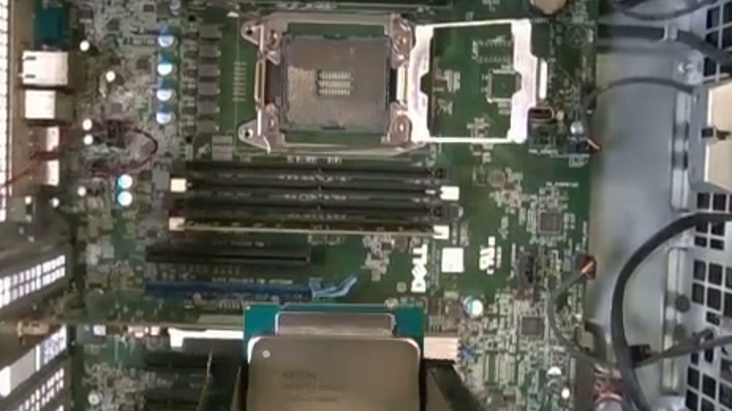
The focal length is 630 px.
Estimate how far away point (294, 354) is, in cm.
15.4
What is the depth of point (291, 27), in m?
0.341
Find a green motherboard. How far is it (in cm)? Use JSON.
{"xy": [331, 105], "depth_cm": 34.0}
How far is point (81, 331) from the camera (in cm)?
35.0
